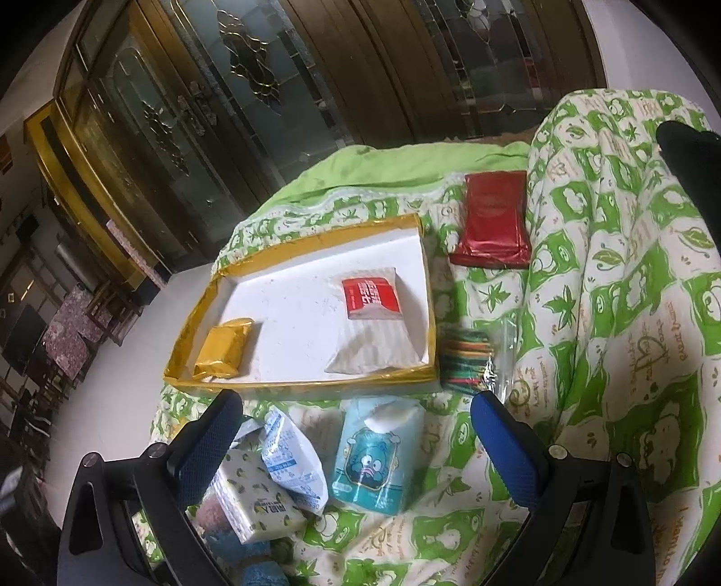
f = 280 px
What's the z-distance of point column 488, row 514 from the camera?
10.4 centimeters
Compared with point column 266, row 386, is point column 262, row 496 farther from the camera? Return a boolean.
false
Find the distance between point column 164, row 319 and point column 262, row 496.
210.4 centimeters
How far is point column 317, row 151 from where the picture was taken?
103.5 centimeters
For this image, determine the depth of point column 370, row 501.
14.4 centimeters
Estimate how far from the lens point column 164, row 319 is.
172.7 centimeters
